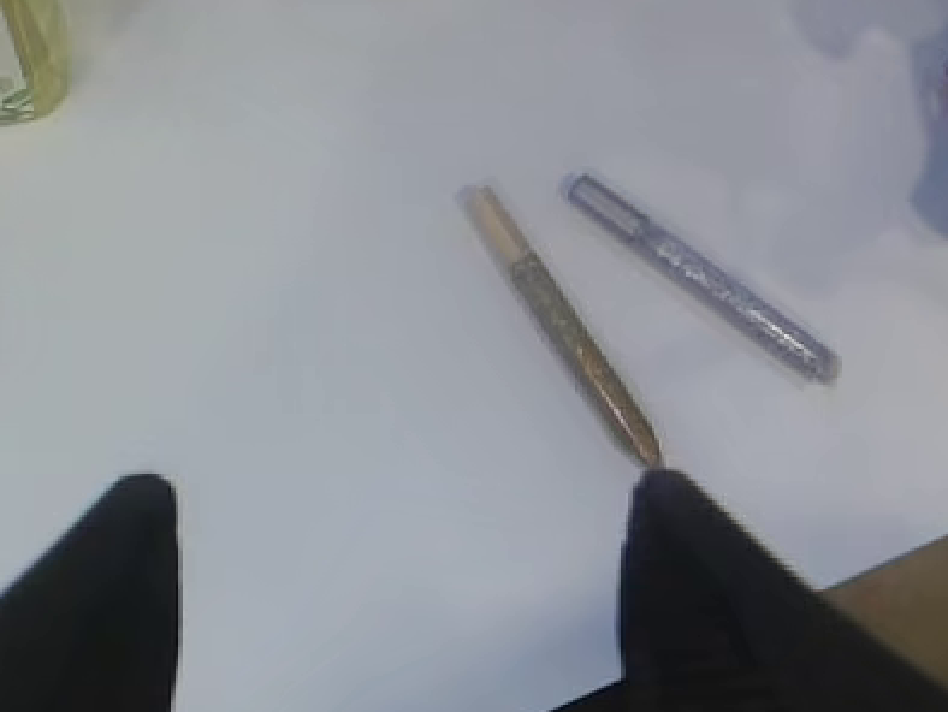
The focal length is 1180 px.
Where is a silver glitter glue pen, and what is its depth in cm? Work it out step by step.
Position in the image: (790, 342)
Opposite edges: (570, 182), (836, 377)
Apparent size = √((836 - 570)² + (377 - 182)²) = 330 px
Actual size ≈ 13.0 cm
Depth = focal length × actual size / apparent size = 1180 × 13.0 / 330 = 46.5 cm
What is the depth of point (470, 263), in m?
0.467
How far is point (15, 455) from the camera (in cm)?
42.8
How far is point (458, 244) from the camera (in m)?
0.468
